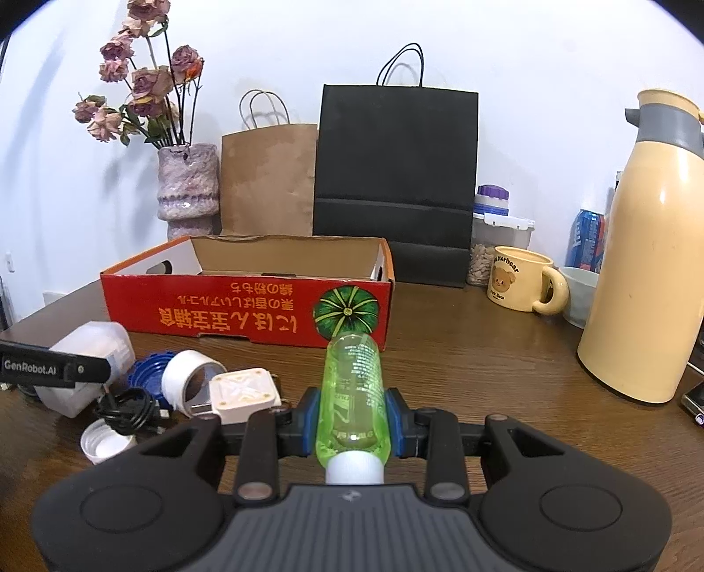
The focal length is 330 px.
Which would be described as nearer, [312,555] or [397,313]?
[312,555]

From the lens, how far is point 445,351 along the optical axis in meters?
0.32

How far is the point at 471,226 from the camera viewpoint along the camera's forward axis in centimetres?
47.0

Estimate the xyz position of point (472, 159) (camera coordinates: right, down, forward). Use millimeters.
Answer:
(179, -240, 430)

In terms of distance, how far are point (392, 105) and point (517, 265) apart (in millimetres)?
305

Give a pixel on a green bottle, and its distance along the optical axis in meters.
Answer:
[352, 387], 0.128 meters

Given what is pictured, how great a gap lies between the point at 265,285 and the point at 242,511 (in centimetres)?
24.8

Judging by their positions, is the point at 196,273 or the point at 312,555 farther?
the point at 196,273

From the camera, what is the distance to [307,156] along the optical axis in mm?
523

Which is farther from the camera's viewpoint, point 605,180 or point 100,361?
point 605,180

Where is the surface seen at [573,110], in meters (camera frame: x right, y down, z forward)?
(0.439, -0.414, 0.441)

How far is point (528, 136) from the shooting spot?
19.25 inches

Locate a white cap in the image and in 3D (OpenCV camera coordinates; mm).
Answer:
[105,444], at (-155, 79, 150)

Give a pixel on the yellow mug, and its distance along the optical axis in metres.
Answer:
(519, 281), 0.411 metres

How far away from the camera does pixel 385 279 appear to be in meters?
0.32

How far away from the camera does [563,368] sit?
284 mm

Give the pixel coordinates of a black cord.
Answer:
(127, 412)

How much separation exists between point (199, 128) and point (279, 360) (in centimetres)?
59.7

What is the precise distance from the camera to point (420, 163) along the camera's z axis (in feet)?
1.48

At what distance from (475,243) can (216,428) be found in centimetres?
49.8

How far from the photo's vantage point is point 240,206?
0.57 metres
